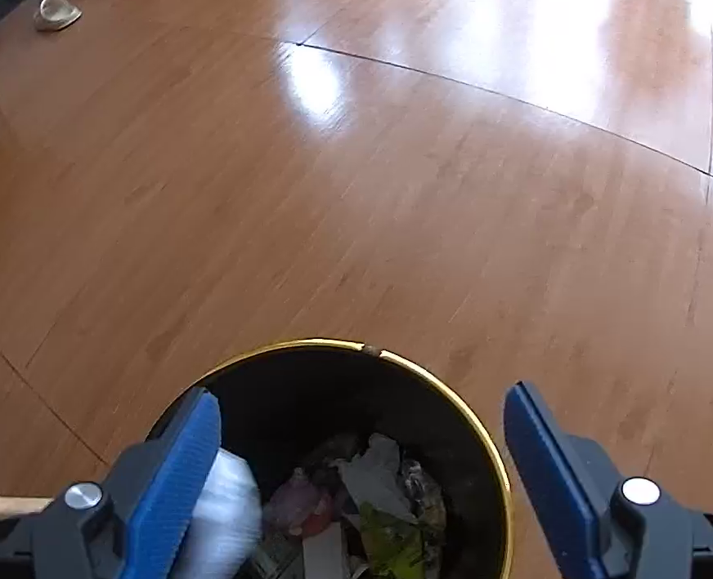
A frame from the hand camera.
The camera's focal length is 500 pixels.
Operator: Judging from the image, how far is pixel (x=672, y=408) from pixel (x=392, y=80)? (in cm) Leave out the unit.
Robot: 67.7
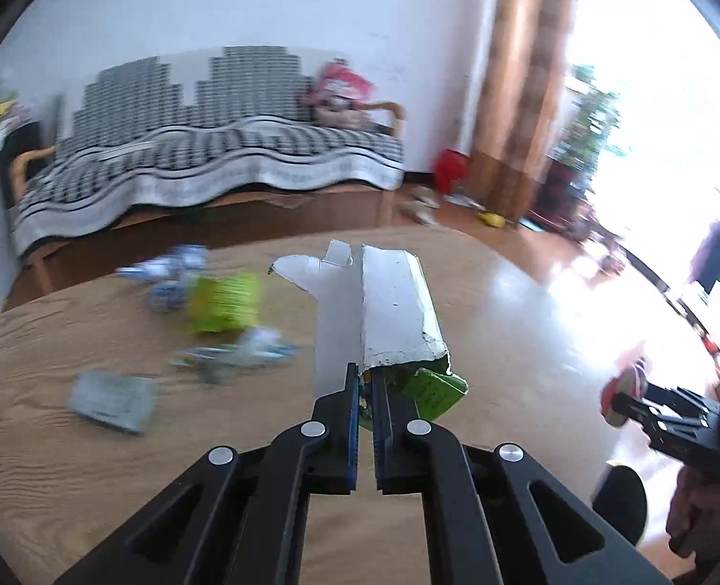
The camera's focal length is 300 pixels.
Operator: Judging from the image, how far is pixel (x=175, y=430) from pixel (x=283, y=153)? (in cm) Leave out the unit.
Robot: 94.9
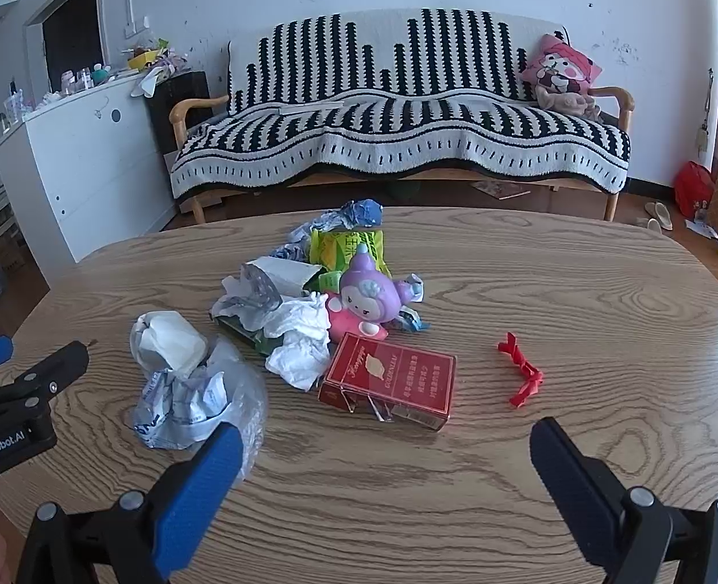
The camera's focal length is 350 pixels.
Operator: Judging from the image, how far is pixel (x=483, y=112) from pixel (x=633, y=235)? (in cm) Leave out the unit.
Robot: 74.9
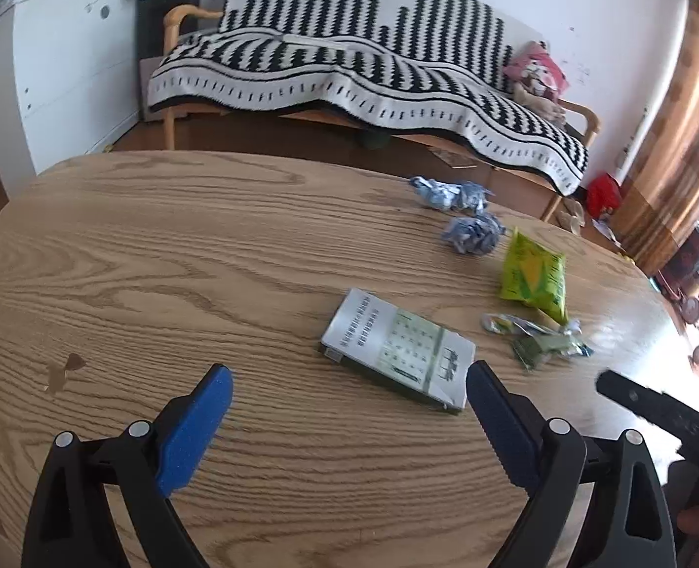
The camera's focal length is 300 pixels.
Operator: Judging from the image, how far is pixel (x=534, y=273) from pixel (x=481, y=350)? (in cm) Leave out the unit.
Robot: 8.8
